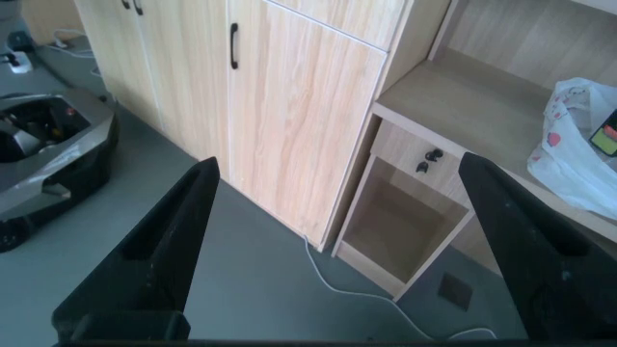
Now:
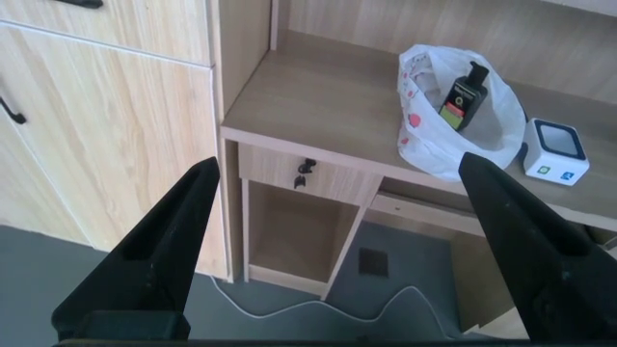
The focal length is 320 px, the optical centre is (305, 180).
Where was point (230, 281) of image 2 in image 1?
[320, 250]
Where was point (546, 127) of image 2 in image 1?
out of view
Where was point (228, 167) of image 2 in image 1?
[365, 140]
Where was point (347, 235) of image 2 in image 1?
[444, 239]
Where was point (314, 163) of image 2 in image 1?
[441, 154]
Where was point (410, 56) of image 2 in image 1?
[568, 86]
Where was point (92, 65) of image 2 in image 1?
[301, 34]
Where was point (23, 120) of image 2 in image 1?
[236, 66]
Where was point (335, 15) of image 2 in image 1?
[497, 43]
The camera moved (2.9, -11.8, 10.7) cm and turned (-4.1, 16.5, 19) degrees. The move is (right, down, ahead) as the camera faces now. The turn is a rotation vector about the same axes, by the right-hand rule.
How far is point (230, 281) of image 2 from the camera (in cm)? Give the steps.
Match in image 1: (320, 250)
Lens distortion: small
With the camera's turn undone = (320, 250) rotated by (4.1, -16.5, -19) degrees = (247, 234)
Parallax in y = 234 - 281 = -47 px
Pixels from centre = 234 - 180 = 54 px
Depth = (focal length · move down - pixels from centre · move ahead) / parallax = (320 · (-11.8) - 54 · 10.7) / (-47) = (-3776 - 577.8) / (-47) = -4353.8 / (-47) = 92.6 cm
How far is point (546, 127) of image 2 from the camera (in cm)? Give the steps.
Match in image 1: out of view, so can't triangulate
Depth by eye ≈ 56.6 cm
